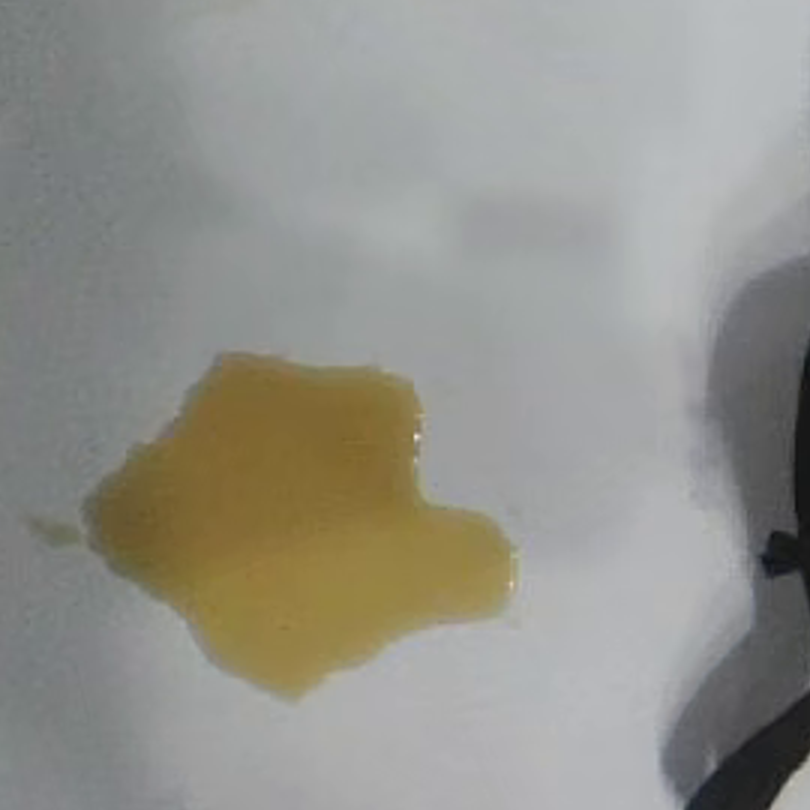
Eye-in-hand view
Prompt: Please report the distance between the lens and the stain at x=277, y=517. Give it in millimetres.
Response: 276

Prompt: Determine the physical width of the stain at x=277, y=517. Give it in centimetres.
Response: 5.9

